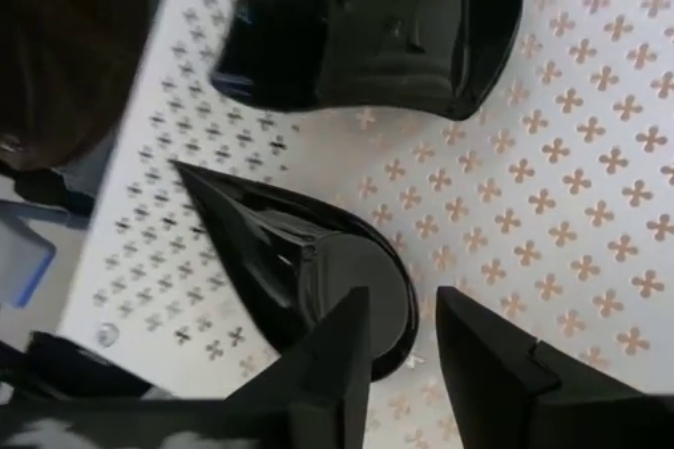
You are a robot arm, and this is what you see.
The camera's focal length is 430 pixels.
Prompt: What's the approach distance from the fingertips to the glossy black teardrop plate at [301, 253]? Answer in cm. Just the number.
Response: 3.1

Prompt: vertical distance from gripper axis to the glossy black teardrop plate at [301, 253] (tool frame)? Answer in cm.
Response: up 0.2

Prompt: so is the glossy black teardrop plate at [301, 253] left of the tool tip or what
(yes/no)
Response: yes

